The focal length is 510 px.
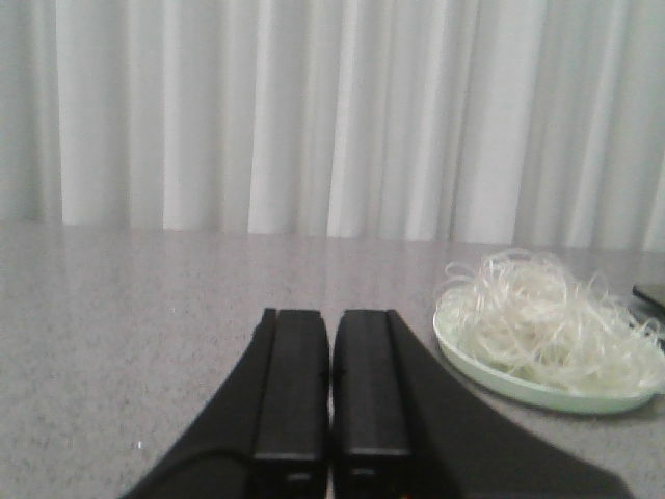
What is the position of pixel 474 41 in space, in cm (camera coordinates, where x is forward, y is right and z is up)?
(77.0, 21.2, 27.8)

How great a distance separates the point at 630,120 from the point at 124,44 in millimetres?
787

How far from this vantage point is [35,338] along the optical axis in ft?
1.384

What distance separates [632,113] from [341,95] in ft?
1.515

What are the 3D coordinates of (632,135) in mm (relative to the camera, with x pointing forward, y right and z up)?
(819, 476, 145)

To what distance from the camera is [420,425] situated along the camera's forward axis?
75mm

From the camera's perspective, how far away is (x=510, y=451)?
0.220ft

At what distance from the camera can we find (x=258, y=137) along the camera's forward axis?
777 millimetres

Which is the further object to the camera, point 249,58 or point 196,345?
point 249,58

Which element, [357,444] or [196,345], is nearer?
[357,444]

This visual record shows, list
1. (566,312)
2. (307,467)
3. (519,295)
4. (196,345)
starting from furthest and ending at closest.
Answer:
(196,345) → (519,295) → (566,312) → (307,467)

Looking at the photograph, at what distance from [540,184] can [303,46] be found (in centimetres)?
43.9

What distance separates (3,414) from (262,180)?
52.3cm

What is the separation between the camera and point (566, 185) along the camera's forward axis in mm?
833

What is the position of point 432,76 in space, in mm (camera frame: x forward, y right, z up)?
(764, 149, 224)

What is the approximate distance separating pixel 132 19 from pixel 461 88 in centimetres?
50.0

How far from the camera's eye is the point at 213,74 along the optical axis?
0.770 meters

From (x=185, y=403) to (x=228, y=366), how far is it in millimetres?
55

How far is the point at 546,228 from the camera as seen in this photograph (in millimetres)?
850

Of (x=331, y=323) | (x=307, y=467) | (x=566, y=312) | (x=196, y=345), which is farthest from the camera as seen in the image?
(x=331, y=323)

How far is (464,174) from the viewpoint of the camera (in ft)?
2.716

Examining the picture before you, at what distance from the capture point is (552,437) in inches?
13.13
